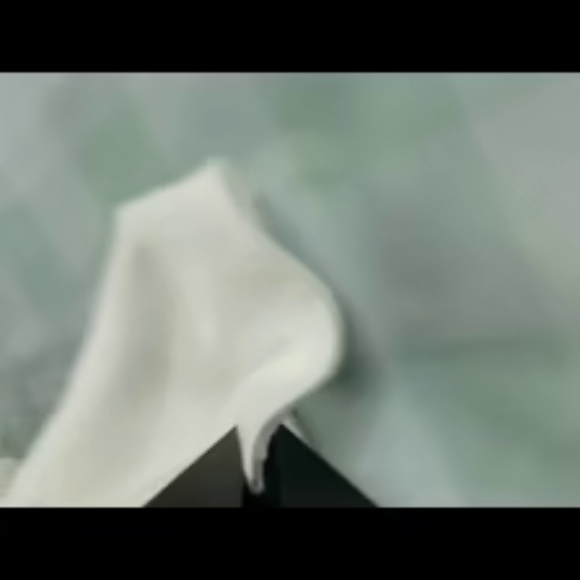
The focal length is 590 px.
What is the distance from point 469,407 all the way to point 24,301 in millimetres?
185

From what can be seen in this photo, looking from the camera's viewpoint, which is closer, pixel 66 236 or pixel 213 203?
pixel 213 203

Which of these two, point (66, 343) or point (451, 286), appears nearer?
point (451, 286)

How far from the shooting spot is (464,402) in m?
0.141

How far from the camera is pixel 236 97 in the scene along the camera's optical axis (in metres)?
0.143

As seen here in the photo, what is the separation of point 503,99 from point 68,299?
0.173 meters

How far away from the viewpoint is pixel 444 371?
14.1 centimetres

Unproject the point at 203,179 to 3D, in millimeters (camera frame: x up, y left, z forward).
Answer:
(39, 13, 160)

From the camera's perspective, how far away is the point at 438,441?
0.150m

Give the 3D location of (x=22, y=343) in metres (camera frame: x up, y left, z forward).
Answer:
(-0.009, 0.105, 0.271)

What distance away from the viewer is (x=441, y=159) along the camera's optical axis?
120 millimetres

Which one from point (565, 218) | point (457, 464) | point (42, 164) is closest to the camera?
point (565, 218)

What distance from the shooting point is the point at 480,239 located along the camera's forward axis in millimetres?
121

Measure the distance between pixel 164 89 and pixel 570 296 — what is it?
0.110 m

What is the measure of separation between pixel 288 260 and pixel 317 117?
37mm

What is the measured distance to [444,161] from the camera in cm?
12.0

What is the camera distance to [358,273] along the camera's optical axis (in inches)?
5.61

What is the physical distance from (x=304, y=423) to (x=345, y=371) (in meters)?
0.027

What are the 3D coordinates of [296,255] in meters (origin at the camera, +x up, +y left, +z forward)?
(0.018, -0.012, 0.155)

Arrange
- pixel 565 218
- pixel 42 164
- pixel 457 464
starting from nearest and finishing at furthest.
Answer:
1. pixel 565 218
2. pixel 457 464
3. pixel 42 164

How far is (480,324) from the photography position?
0.425 feet

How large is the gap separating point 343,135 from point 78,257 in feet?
0.394

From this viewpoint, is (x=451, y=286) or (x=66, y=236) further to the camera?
(x=66, y=236)
